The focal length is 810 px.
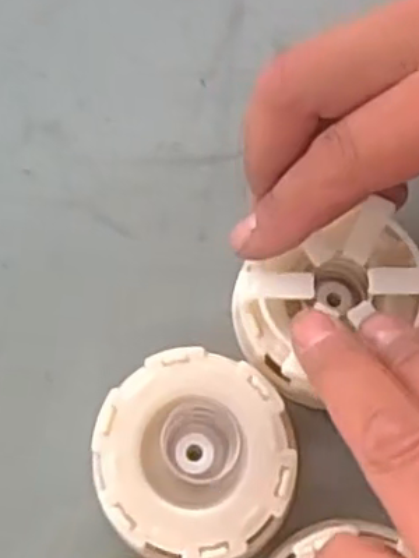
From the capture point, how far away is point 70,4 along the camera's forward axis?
328 mm

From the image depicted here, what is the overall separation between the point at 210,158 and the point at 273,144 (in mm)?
72

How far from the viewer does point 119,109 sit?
31.4 centimetres

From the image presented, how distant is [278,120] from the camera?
0.229 m

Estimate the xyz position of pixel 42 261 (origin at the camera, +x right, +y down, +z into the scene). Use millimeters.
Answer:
(-61, -7, 296)

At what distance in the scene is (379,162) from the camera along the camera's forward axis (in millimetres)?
218

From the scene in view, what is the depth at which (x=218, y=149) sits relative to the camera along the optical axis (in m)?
0.307

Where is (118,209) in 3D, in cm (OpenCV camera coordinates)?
(-3.4, -2.6, 30.0)

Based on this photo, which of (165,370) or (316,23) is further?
(316,23)

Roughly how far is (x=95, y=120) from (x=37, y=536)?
0.489ft

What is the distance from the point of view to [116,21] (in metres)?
0.326

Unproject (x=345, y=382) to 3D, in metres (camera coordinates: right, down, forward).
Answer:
(0.035, 0.026, 0.216)

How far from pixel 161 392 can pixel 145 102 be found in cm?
11.9

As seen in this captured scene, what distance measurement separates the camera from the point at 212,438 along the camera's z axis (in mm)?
260

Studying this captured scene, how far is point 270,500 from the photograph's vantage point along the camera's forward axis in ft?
0.823

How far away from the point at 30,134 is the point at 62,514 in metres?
0.137

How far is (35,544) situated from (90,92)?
16.4 centimetres

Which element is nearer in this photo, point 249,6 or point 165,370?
point 165,370

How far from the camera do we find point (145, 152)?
0.305m

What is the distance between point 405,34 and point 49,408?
16.7 cm
